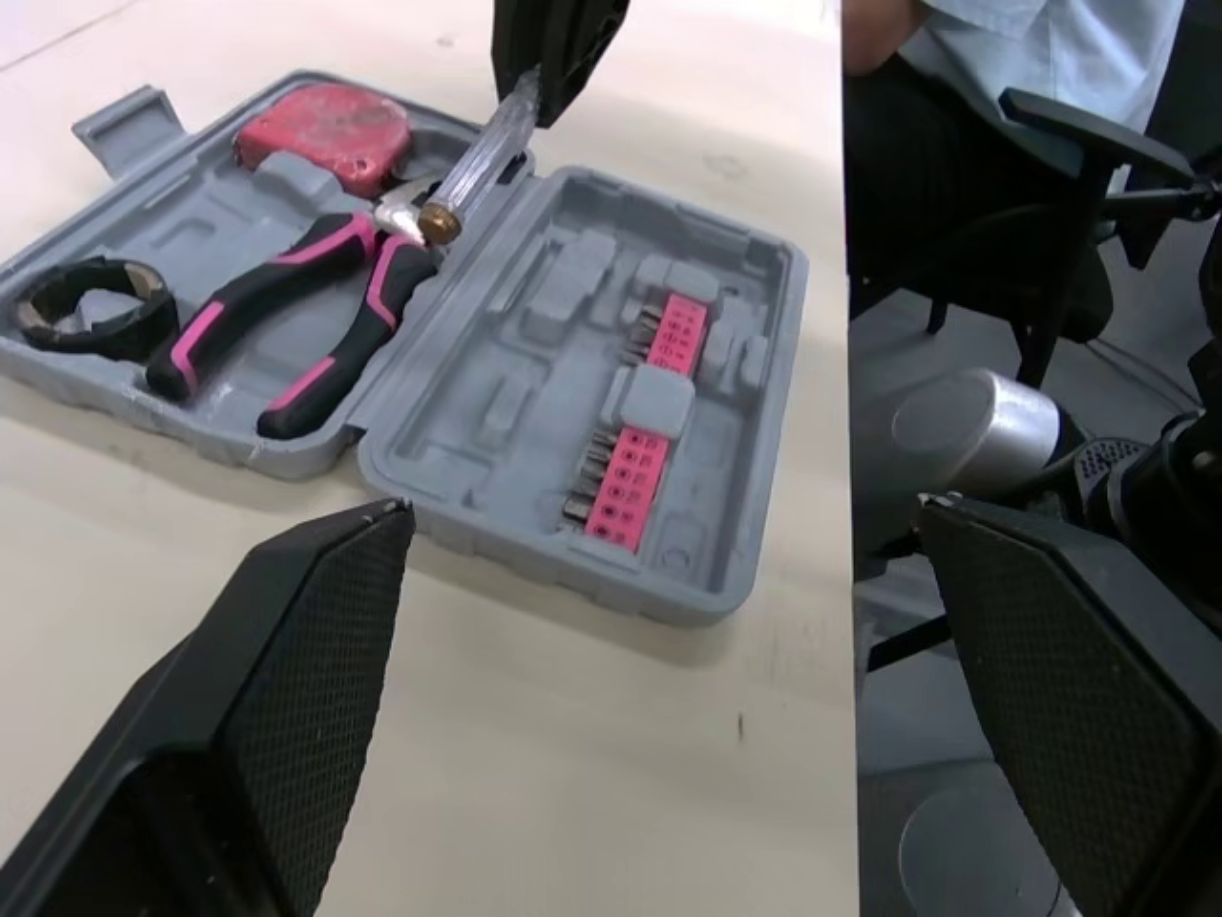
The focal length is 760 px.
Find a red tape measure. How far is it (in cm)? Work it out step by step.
Location: (325, 144)
Opposite edges: (257, 114), (407, 154)
Apparent size = √((407 - 257)² + (154 - 114)²) = 155 px
Actual size ≈ 6.1 cm
Depth = focal length · actual size / apparent size = 760 · 6.1 / 155 = 29.9 cm
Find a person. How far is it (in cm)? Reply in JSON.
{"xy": [1011, 79], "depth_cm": 85.1}
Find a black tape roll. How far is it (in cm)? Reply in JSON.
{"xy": [86, 306], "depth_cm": 23.4}
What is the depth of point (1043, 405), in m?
0.395
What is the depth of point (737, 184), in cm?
38.3
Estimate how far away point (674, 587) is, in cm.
20.0
